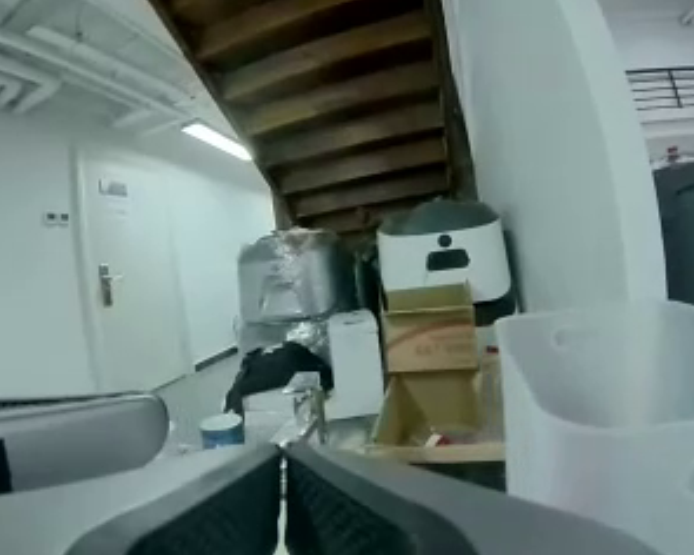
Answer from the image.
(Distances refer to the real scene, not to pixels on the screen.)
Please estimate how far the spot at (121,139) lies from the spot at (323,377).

Roughly 9.1 ft in a straight line.

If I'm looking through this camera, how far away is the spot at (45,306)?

6.0 ft, roughly.

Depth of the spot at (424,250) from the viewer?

Depth: 4.6 ft.

